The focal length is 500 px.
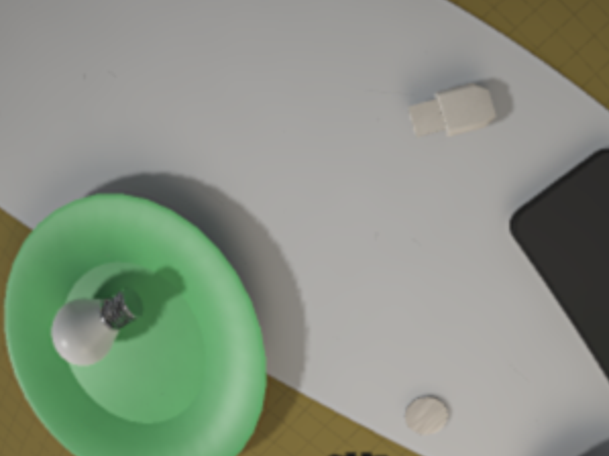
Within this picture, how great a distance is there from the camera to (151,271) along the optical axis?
25.6cm

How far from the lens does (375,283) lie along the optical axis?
0.24 metres

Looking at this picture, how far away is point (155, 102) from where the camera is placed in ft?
0.82

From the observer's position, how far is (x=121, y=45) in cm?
24.9

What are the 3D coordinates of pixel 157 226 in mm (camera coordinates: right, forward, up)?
(-73, 241, 3)

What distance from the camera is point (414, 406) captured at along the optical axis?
0.24 metres

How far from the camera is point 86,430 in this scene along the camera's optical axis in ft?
0.89

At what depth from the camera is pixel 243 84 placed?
240 millimetres

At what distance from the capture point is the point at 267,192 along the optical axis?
244 millimetres

